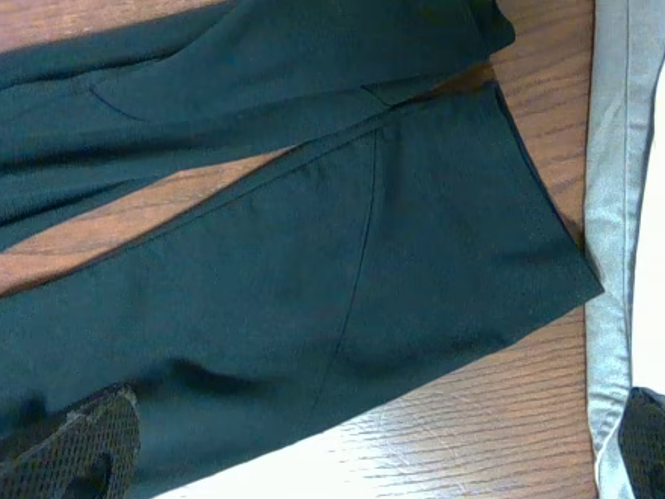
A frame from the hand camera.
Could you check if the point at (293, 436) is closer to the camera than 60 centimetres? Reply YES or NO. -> YES
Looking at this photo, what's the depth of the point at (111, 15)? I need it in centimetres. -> Approximately 27.0 centimetres
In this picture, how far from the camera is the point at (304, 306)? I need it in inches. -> Approximately 10.1 inches
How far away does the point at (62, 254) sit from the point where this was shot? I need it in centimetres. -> Approximately 27.8 centimetres
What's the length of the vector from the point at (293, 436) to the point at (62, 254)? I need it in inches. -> Approximately 6.2 inches
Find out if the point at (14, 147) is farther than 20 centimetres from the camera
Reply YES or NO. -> YES
